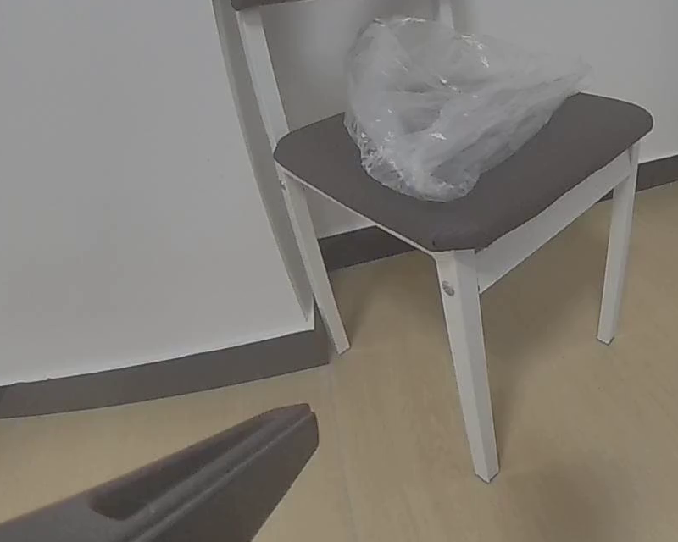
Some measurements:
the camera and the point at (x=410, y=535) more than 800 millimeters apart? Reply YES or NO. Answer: NO
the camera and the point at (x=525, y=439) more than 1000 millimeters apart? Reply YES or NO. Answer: NO
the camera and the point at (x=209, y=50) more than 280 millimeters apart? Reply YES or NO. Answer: YES
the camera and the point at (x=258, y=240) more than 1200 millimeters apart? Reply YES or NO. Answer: NO
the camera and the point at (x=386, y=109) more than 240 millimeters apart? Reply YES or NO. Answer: YES
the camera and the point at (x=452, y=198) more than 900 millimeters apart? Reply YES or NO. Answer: NO
